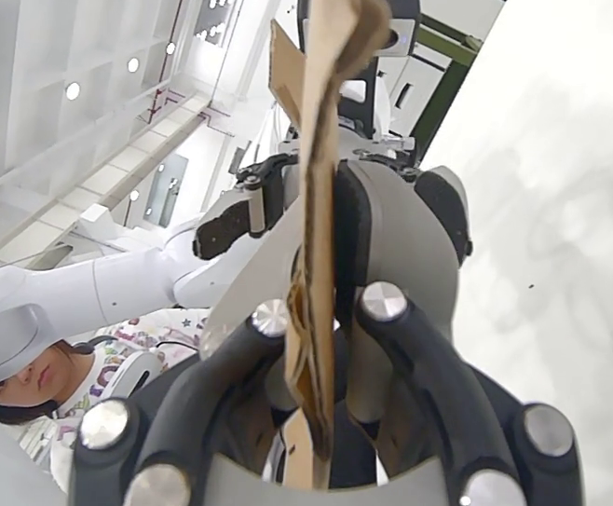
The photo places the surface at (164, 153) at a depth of 19.9ft.
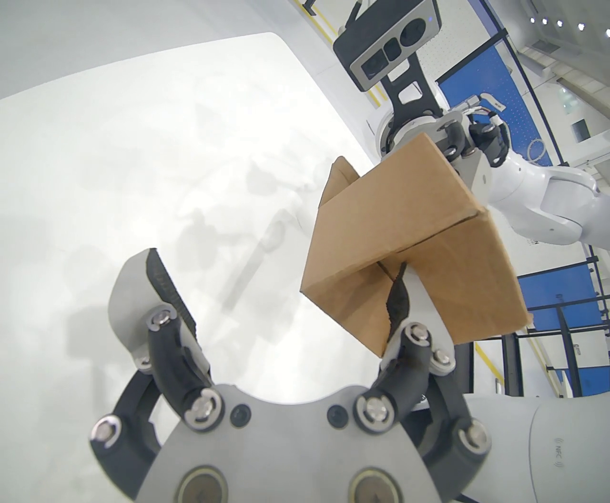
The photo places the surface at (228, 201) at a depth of 0.9ft.
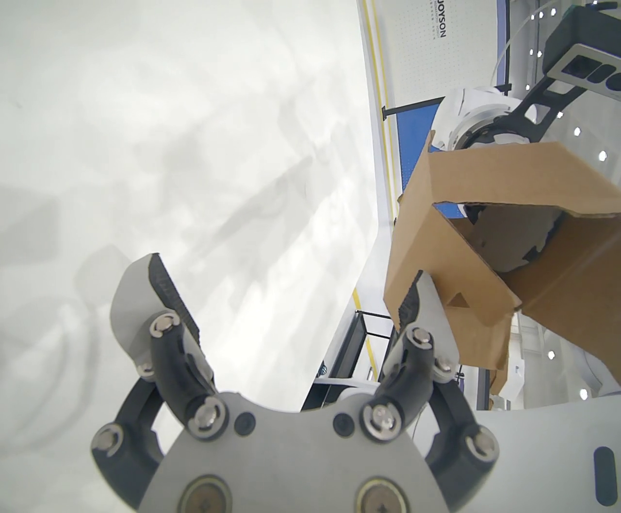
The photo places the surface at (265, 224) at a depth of 0.8ft.
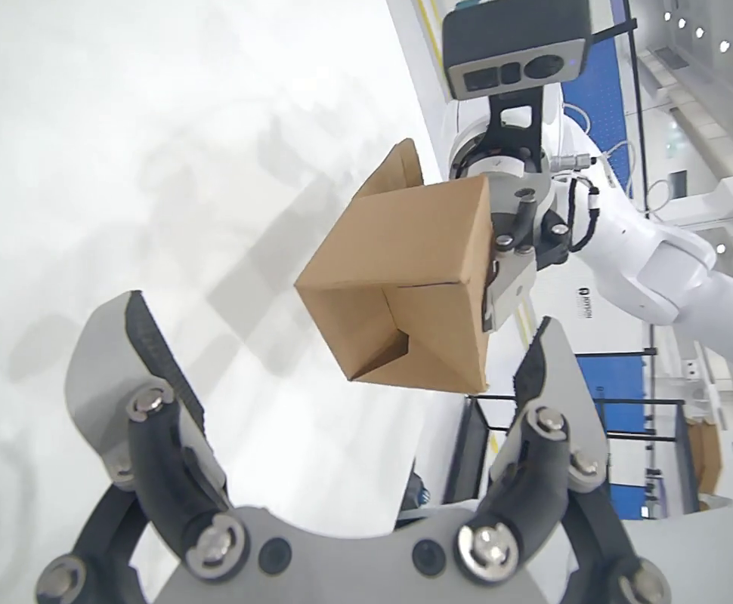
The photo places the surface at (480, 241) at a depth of 0.5ft.
